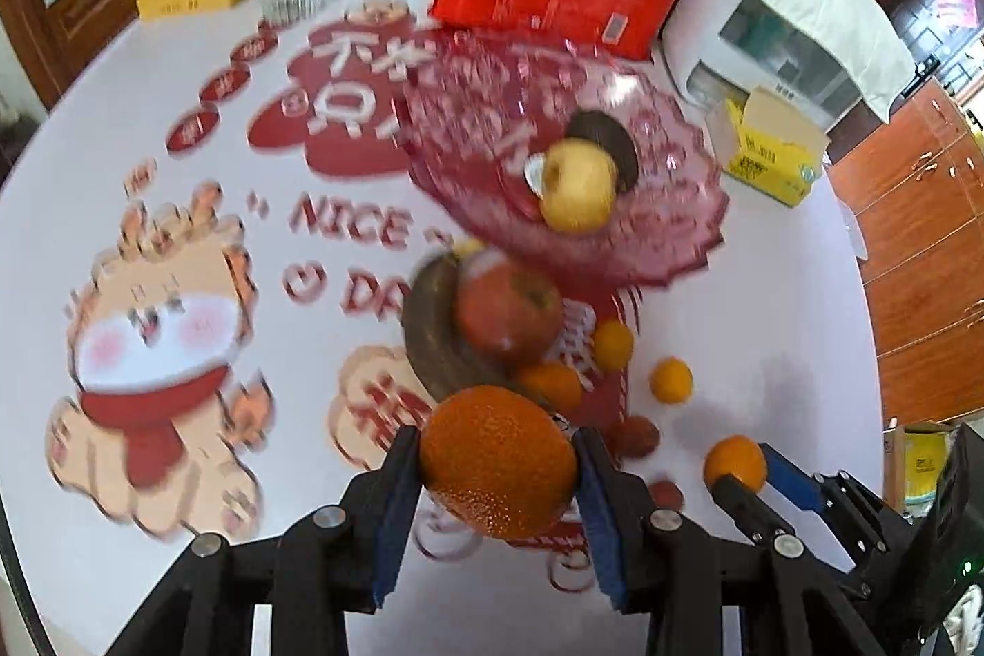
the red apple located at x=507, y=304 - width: 6.9cm
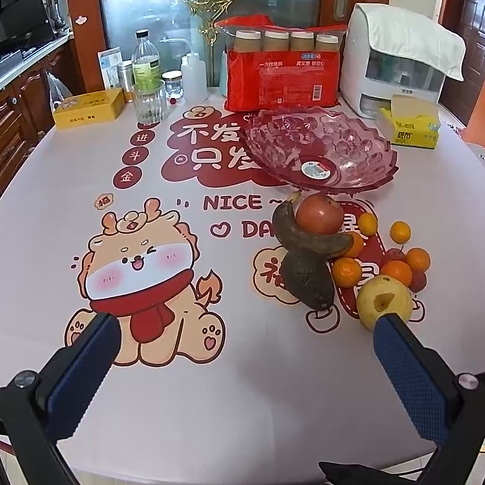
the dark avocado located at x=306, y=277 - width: 5.6cm
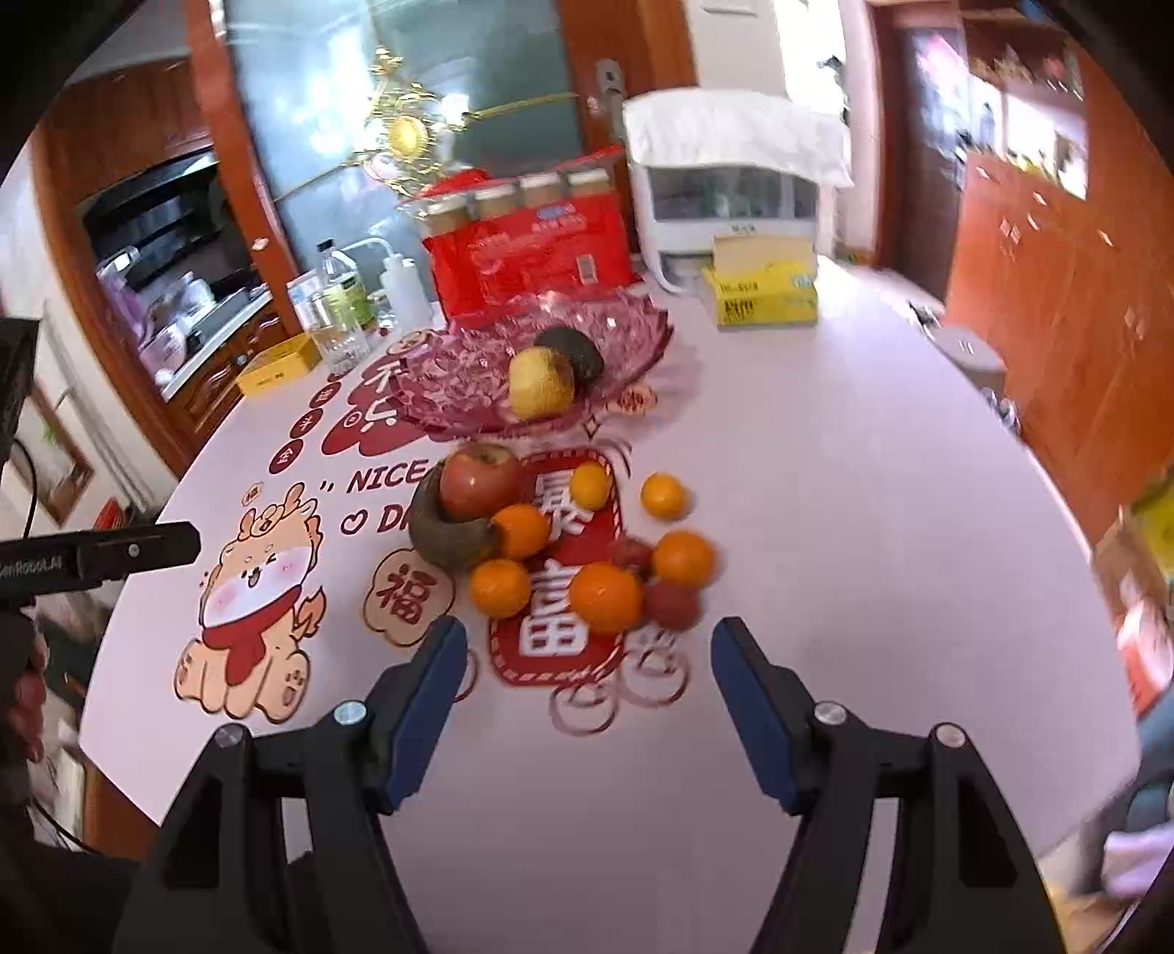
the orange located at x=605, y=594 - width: 4.2cm
